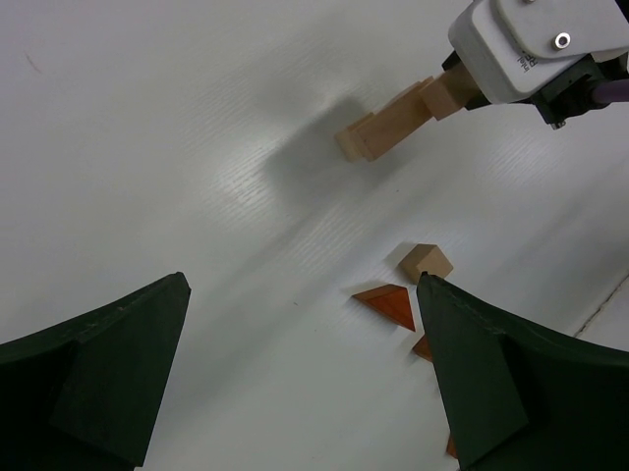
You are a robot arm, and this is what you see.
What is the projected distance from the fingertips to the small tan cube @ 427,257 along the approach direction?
126 mm.

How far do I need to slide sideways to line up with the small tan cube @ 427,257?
Right 106 mm.

